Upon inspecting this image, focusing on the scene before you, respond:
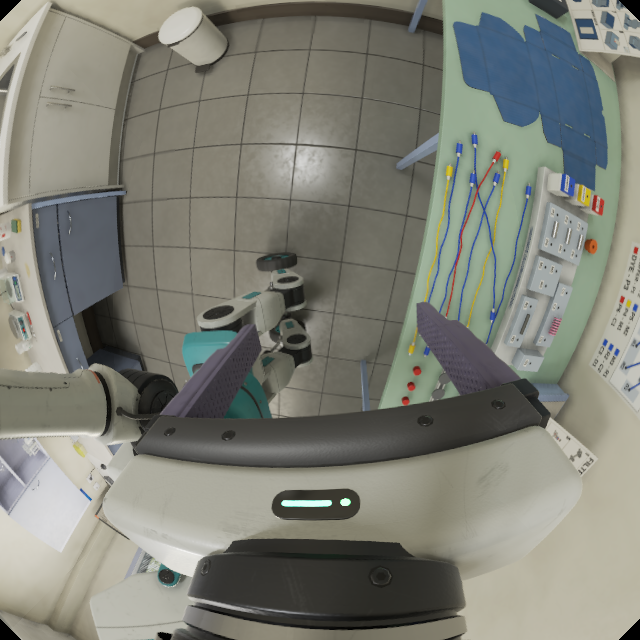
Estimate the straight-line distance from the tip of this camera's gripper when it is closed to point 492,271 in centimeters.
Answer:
53.9

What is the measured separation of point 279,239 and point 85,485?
2.830 metres

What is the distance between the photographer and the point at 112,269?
133.0cm

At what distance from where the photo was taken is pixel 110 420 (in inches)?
8.35

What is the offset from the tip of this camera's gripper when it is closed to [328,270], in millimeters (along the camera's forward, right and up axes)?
(1190, 32, 271)

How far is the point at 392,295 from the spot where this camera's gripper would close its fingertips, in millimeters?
1282

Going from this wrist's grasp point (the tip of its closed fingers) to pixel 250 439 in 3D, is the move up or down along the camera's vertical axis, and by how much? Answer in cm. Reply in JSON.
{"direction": "down", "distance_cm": 2.9}

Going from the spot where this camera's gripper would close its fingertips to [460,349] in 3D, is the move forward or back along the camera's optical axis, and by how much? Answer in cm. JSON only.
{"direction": "back", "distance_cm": 8.9}

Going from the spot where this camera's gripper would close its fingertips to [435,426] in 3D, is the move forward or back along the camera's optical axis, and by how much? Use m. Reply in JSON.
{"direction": "back", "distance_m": 0.145}

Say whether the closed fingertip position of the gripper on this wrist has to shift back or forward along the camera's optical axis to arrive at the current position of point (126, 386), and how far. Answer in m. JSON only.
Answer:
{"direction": "forward", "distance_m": 0.034}

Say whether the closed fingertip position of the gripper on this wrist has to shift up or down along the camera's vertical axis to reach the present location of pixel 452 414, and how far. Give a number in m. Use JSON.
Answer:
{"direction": "down", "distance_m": 0.021}

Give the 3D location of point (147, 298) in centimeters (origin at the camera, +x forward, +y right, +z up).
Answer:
(158.5, -121.8, 15.2)

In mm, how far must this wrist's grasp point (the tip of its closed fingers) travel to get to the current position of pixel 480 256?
510

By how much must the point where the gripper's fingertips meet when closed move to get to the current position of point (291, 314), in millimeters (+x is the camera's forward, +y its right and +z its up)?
(1210, -167, 36)

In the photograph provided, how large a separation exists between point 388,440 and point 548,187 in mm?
700

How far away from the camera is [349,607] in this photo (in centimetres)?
2.1

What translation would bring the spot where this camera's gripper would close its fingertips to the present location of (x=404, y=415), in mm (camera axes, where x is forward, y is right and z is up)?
(-138, 11, -22)

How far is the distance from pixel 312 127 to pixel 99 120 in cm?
127.7

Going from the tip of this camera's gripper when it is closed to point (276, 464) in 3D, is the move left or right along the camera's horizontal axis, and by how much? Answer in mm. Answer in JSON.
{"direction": "left", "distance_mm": 24}

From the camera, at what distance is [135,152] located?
3.769ft
